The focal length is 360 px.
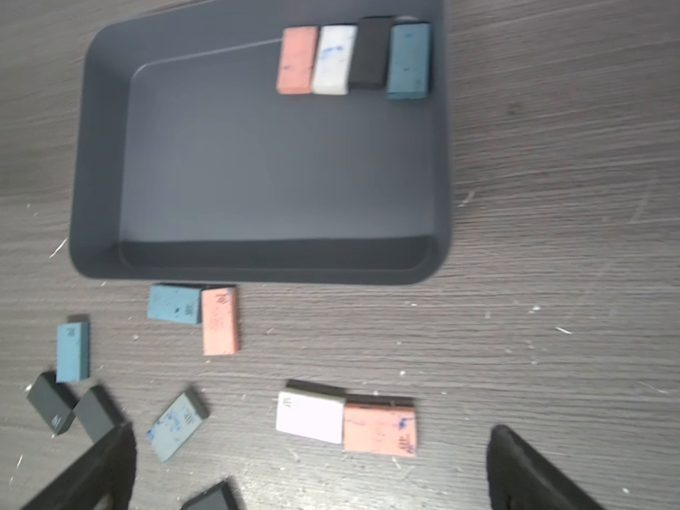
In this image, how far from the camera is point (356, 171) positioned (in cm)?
25.1

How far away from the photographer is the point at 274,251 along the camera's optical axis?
0.862 feet

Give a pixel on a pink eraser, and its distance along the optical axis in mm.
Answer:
(220, 322), 261 mm

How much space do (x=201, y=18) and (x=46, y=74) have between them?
210mm

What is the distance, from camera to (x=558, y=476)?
0.254 feet

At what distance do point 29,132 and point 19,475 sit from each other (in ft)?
0.98

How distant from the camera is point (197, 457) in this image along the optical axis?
26.9 centimetres

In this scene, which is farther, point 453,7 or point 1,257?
point 1,257

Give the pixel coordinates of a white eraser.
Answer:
(310, 416)

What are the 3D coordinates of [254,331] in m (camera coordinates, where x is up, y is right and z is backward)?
(-0.052, -0.064, -0.265)

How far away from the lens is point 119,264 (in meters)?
0.29

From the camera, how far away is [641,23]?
21.7cm

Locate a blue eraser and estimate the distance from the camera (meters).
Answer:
[175, 303], 0.270 meters

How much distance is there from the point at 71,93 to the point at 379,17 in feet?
0.99

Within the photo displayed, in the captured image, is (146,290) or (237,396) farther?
(146,290)

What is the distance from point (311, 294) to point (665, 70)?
0.25m

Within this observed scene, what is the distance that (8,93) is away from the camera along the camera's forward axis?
35.0cm

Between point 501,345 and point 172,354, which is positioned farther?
point 172,354

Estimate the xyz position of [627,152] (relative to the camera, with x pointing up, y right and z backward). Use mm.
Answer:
(56, 165, -214)

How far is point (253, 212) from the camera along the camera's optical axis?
0.882 feet
